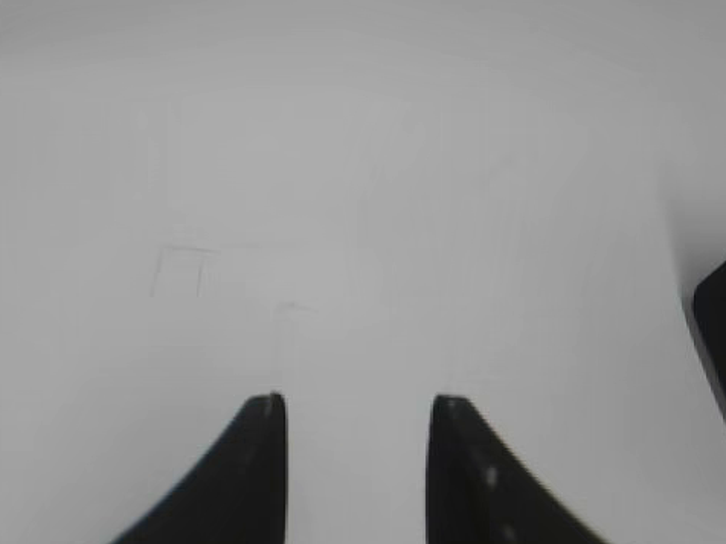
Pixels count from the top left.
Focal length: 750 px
- Which one is less deep in the scene, pixel (x=19, y=406) or pixel (x=630, y=130)?
- Pixel (x=19, y=406).
- I need the actual distance from pixel (x=19, y=406) to pixel (x=623, y=372), not the on-screen one.
- 274 mm.
- Compare the depth of pixel (x=339, y=296) and pixel (x=455, y=3); which is closer to the camera?
- Pixel (x=339, y=296).
- Which one is deeper in the image, pixel (x=84, y=427) or pixel (x=554, y=524)?
- Pixel (x=84, y=427).
- If I'm looking through this camera, how far away is pixel (x=623, y=372)?
- 365 mm.
